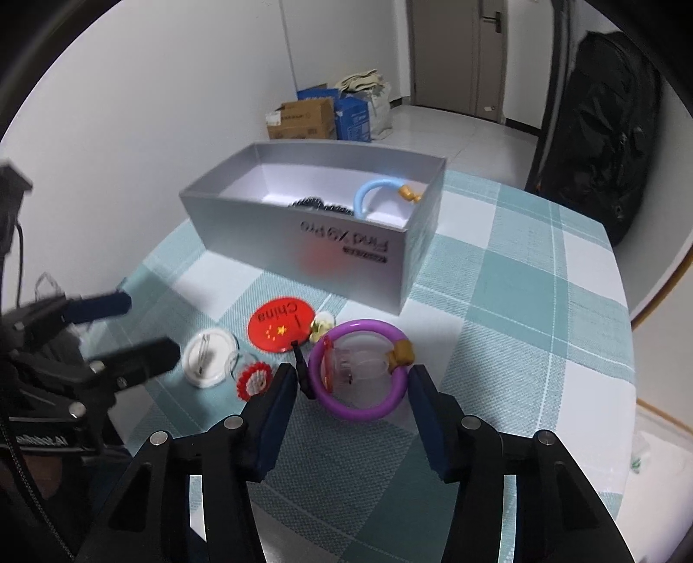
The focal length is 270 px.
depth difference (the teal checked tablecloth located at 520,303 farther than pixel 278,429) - 0.07 m
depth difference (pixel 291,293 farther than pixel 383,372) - 0.05 m
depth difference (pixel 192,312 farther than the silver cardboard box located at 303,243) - 0.03 m
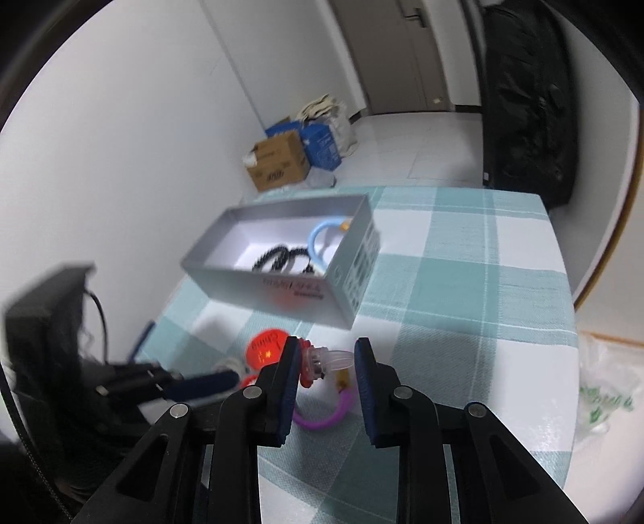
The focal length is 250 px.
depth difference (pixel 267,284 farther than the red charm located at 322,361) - 0.05 m
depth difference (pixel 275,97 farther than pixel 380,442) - 1.11 m
